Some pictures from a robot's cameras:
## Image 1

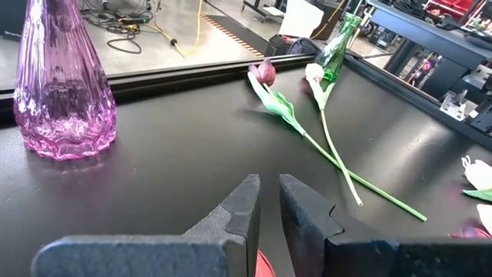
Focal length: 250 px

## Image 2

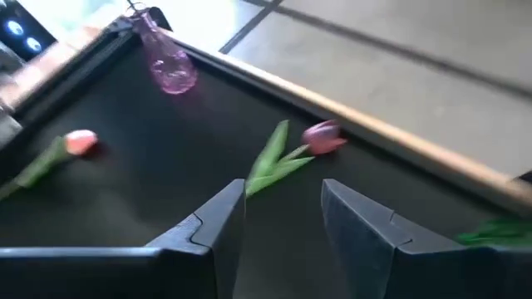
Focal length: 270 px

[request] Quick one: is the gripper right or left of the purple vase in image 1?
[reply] Right.
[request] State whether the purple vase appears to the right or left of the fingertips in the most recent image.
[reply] Left.
